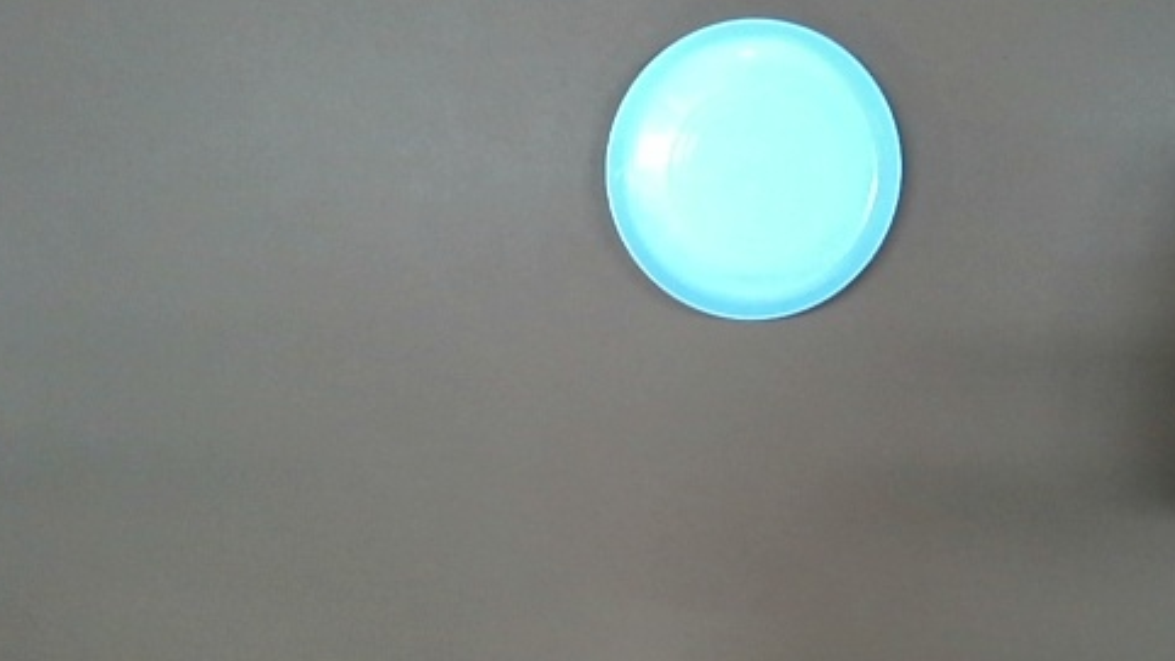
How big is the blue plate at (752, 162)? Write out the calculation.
Physical span ≈ 18.3 cm
Edge pixels: (754, 20), (754, 318)
Span in pixels = 318 − 20 = 298 px
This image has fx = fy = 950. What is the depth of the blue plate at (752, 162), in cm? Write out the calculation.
Distance = focal length × physical span ÷ span in pixels = 950 × 18.3 ÷ 298 = 58.3 cm
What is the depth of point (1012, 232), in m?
0.601
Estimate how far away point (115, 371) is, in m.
0.659
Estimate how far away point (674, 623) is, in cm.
66.0
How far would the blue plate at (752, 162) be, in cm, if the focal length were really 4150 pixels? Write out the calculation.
Distance = focal length × physical span ÷ span in pixels = 4150 × 18.3 ÷ 298 = 254.8 cm
